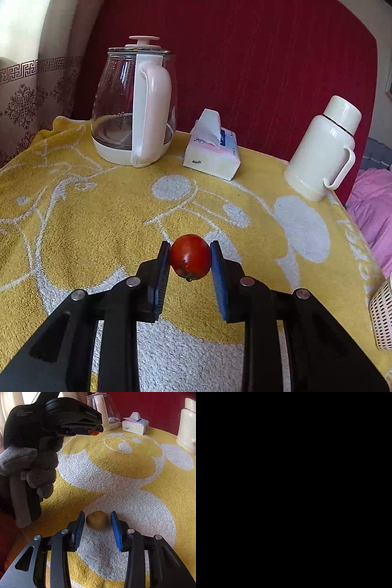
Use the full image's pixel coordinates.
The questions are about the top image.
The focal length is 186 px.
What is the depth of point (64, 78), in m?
0.509
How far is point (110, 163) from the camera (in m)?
0.283
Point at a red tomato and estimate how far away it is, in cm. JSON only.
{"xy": [190, 256], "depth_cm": 10.5}
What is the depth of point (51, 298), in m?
0.115
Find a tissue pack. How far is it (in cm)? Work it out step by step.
Pixel: (213, 150)
Endpoints: (190, 135), (238, 151)
Span in pixels = √((238 − 190)² + (151 − 135)²) = 51 px
True span ≈ 8.8 cm
Depth = focal length × true span / span in pixels = 186 × 8.8 / 51 = 32.1 cm
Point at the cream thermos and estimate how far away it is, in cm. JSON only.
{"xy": [321, 148], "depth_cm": 30.7}
